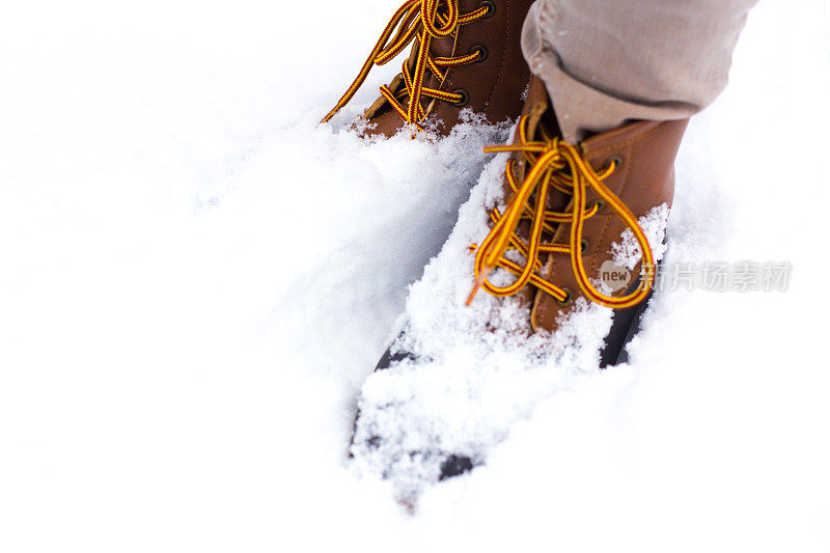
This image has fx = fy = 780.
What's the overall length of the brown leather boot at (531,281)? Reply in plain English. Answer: Somewhere around 11.0 in.
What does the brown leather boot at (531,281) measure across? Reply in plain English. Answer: Maybe 5.1 in.
